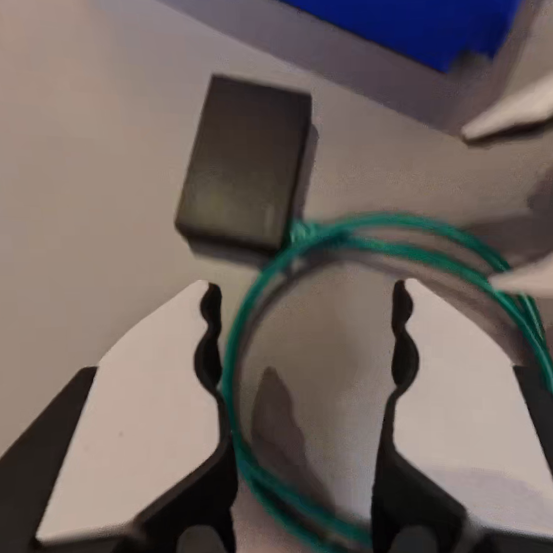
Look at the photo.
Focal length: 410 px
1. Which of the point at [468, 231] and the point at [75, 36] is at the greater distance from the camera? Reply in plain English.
The point at [75, 36] is the more distant one.
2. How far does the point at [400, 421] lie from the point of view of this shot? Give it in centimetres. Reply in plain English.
Maybe 7.3 centimeters.
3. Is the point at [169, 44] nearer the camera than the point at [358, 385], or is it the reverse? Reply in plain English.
The point at [358, 385] is nearer.
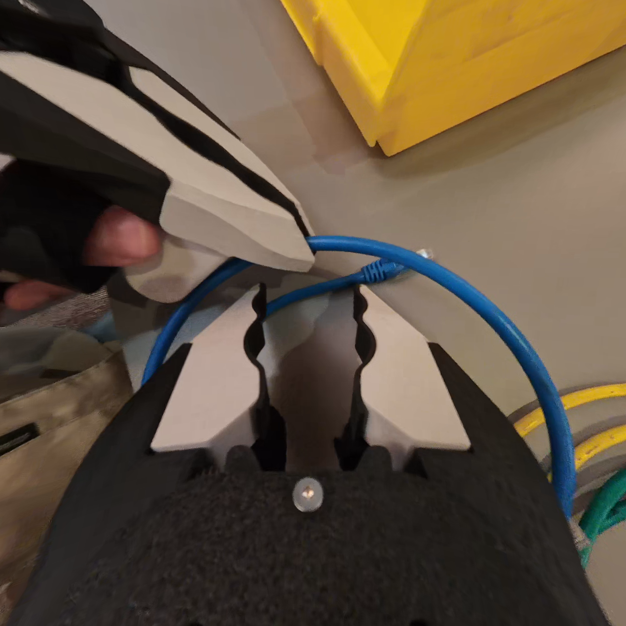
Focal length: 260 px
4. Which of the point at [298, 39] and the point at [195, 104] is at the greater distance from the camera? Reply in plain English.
The point at [298, 39] is the more distant one.
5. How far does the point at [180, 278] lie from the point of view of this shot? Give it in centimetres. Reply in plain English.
Maybe 9.8 centimeters.
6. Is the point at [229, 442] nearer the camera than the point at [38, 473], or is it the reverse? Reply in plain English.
The point at [229, 442] is nearer.
